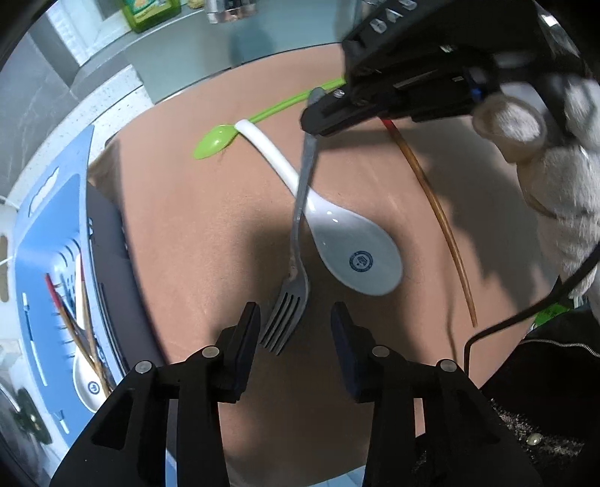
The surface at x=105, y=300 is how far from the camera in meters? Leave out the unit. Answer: 0.110
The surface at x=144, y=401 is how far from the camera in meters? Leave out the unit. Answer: 0.049
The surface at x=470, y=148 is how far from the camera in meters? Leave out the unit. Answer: 0.176
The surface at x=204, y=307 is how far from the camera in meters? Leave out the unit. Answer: 0.151
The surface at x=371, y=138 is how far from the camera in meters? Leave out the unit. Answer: 0.173
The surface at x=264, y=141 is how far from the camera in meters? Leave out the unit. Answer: 0.164
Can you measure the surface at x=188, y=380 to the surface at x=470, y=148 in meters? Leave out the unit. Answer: 0.290
